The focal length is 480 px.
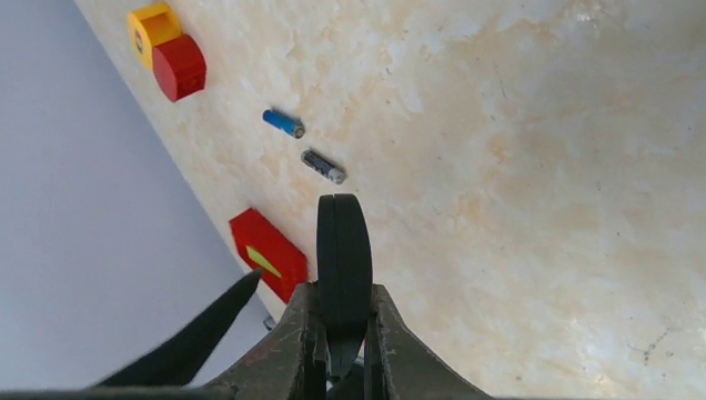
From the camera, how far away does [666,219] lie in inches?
7.21

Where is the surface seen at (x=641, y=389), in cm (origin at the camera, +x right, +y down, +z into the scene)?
(14.9, 9.8, 23.9)

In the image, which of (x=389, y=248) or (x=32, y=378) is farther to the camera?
(x=32, y=378)

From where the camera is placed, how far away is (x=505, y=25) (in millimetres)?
195

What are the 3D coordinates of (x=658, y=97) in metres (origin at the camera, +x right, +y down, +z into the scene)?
(0.105, -0.035, 0.164)

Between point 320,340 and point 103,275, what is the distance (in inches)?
28.39

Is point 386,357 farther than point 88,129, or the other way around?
point 88,129

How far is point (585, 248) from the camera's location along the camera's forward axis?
0.221 m

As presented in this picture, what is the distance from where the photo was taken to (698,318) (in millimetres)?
194

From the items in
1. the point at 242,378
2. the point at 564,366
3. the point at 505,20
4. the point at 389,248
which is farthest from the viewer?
the point at 389,248

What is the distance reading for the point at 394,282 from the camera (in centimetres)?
38.5

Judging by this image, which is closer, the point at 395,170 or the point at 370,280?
the point at 370,280

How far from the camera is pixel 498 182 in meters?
0.241

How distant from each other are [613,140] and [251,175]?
14.97 inches

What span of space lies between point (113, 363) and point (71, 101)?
39.1 centimetres

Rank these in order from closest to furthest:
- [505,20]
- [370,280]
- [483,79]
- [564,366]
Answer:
1. [370,280]
2. [505,20]
3. [483,79]
4. [564,366]

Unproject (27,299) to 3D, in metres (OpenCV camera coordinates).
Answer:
(-0.452, 0.138, 0.662)

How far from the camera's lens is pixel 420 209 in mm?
306

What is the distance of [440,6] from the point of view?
0.704 ft

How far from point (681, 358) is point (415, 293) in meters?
0.187

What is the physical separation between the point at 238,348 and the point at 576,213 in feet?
2.330

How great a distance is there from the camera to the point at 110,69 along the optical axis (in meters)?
0.736

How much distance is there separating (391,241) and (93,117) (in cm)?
57.3
